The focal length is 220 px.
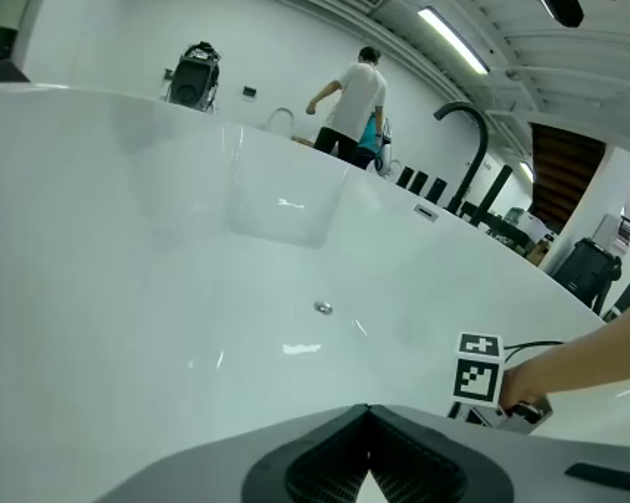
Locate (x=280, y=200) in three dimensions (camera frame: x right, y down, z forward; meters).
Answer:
(-0.168, -0.245, 1.122)

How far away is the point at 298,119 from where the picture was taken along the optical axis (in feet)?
11.268

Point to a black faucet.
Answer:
(483, 143)

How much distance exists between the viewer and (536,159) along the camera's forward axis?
119.51 inches

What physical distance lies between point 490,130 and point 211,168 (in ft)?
18.046

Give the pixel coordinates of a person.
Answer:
(361, 97)

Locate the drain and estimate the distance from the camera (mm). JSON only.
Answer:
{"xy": [324, 308], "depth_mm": 743}

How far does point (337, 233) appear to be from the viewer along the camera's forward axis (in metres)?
1.050

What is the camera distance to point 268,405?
0.387m

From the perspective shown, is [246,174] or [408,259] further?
[246,174]

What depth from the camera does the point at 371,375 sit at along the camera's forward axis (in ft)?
1.696

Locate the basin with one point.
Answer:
(158,277)

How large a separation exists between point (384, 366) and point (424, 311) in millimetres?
197

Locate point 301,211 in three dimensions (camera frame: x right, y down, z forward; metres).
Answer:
(-0.071, -0.202, 1.154)

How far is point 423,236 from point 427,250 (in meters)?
0.049

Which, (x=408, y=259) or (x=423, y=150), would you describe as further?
(x=423, y=150)

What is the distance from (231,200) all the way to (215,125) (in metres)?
0.346

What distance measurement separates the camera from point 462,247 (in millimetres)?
450

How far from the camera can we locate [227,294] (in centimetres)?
66.0

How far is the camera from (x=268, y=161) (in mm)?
1097

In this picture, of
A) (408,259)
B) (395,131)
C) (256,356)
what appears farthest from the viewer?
(395,131)
